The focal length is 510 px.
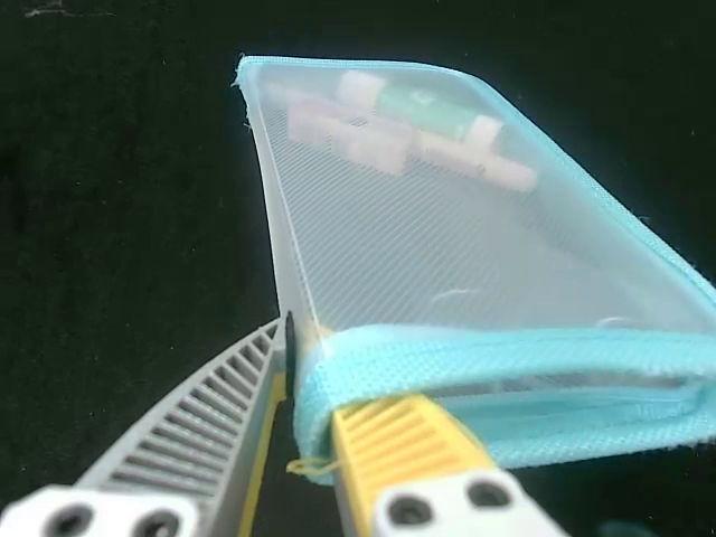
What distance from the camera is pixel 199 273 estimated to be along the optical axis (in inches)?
9.77

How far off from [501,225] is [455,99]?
0.08 meters

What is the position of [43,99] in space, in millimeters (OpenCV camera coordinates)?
(-154, -83, 260)

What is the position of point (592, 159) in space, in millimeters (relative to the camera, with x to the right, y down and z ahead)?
(137, -57, 285)

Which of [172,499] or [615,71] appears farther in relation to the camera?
[615,71]

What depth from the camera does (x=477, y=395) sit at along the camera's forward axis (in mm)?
133

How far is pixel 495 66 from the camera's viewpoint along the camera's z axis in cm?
29.1

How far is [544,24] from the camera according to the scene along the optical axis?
300 mm

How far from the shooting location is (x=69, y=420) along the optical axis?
0.23 metres

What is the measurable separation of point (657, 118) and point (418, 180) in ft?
0.54

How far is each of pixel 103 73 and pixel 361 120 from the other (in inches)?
5.41

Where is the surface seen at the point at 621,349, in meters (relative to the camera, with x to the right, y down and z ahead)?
(0.071, 0.023, 0.133)

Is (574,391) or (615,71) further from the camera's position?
(615,71)

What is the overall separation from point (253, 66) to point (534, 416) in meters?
0.23

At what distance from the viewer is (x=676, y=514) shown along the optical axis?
9.76 inches

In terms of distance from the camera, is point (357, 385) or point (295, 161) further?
point (295, 161)

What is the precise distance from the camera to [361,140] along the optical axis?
0.809ft

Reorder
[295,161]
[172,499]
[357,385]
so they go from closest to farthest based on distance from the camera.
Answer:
1. [172,499]
2. [357,385]
3. [295,161]

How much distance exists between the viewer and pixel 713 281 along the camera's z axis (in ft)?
0.91

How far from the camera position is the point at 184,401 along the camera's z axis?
0.10 meters

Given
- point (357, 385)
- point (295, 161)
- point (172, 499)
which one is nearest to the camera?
point (172, 499)

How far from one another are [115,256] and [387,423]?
19.1 cm

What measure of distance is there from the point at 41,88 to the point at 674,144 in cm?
34.5
